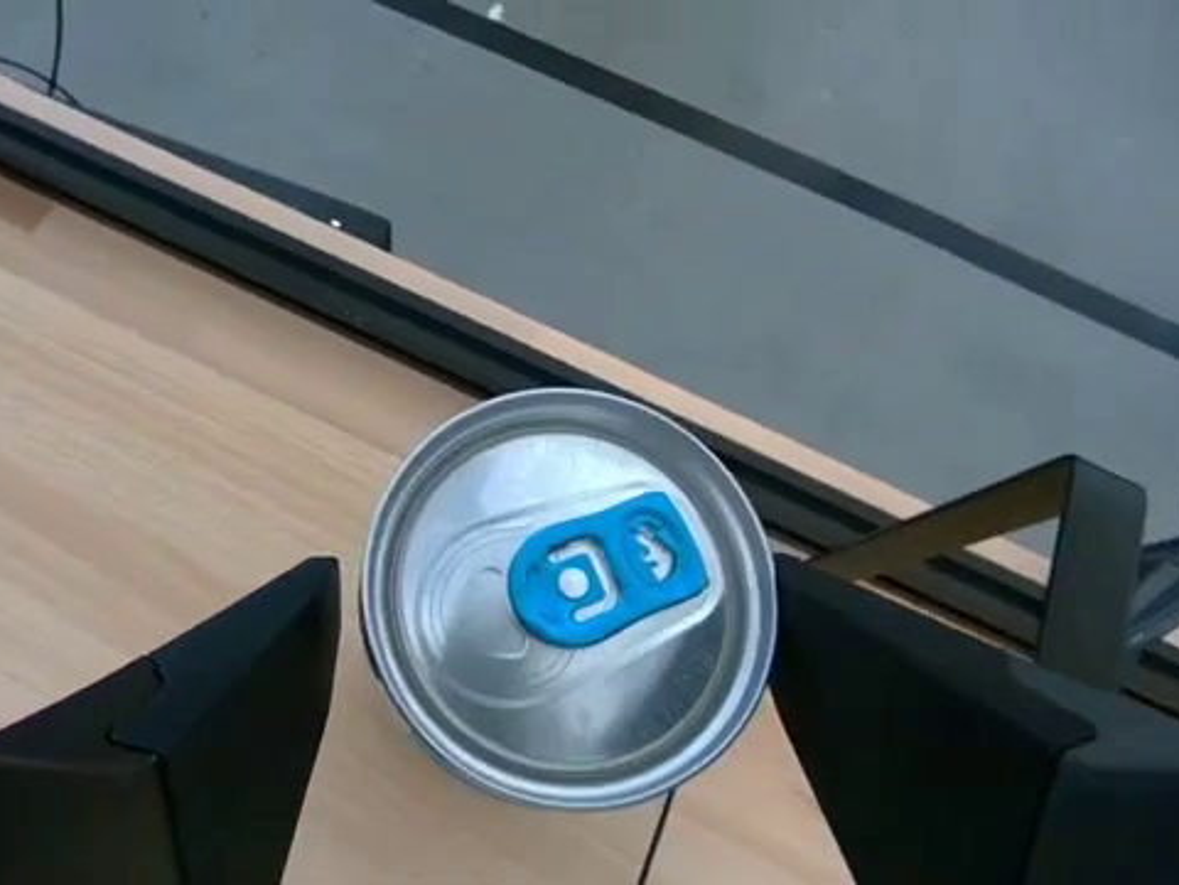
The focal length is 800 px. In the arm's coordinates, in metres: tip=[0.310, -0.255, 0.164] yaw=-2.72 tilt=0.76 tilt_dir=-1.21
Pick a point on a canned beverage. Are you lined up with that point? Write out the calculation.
Canned beverage: pixel (571, 581)
Where the gripper would land, going straight down: (559, 582)
Error right in the picture ≈ 0.000 m
Error up in the picture ≈ -0.002 m
Picture right, in the arm's axes = (cos(yaw), sin(yaw)) = (cos(-2.72), sin(-2.72)) = (-0.912, -0.409)
Picture up, in the arm's axes = (-sin(yaw), cos(yaw)) = (0.409, -0.912)
Move = error right × picture right + error up × picture up = 0.000 × (-0.912, -0.409) + (-0.002) × (0.409, -0.912) = (-0.001, 0.002) m
Goal = tip + move = (0.310, -0.255) + (-0.001, 0.002) = (0.309, -0.253) m
Distance to move = √((-0.001)² + 0.002²) = 0.002 m
Lined up (within 0.02 m)? 0.002 < 0.02, so yes
